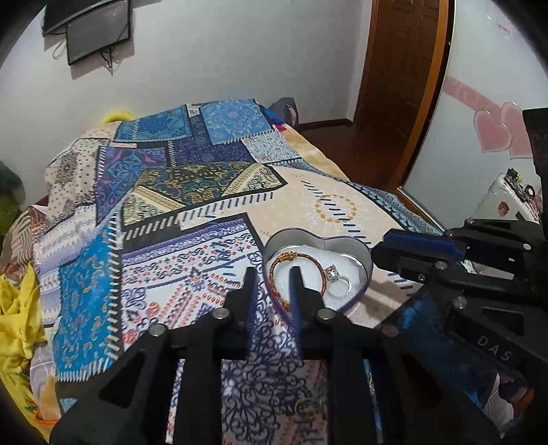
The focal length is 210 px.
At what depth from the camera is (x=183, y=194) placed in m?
0.264

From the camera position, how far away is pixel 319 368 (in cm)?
13.7

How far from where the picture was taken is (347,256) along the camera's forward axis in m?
0.188

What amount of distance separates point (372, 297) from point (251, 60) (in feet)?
4.890

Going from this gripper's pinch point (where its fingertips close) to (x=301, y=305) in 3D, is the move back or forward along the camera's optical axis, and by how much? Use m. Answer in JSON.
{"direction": "back", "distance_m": 0.041}

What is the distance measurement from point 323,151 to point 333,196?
1433 millimetres

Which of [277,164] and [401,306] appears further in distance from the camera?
[277,164]

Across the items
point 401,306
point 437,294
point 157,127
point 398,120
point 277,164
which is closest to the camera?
point 437,294

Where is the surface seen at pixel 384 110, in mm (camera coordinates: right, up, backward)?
(975, 973, -1493)

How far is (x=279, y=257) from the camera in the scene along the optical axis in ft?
0.609

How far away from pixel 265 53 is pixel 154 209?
55.96 inches

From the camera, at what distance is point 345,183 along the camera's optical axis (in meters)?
0.313

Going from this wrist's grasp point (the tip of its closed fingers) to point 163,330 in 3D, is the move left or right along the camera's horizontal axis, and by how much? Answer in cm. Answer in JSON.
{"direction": "left", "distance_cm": 4.2}

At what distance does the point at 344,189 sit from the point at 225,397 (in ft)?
0.949

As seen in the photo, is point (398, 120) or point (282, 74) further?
point (398, 120)

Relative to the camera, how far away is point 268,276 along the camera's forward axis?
0.169 m

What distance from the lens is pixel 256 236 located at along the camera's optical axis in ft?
0.787

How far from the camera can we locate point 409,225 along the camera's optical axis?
235 millimetres

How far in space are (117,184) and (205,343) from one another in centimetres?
38.4

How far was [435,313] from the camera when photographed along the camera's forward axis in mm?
144

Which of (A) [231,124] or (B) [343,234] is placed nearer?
(B) [343,234]

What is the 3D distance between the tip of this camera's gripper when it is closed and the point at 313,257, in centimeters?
7.2

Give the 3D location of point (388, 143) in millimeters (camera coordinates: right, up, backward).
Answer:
(1029, 694, -1613)

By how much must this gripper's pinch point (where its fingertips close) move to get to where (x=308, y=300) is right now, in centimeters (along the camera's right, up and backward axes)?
(1.6, -0.3, 3.8)

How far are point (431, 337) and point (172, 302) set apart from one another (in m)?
0.251

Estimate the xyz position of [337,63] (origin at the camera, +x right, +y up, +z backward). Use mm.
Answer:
(552, 1379, -1407)

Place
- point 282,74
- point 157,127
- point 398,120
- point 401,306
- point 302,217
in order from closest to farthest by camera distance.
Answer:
point 401,306, point 302,217, point 157,127, point 282,74, point 398,120
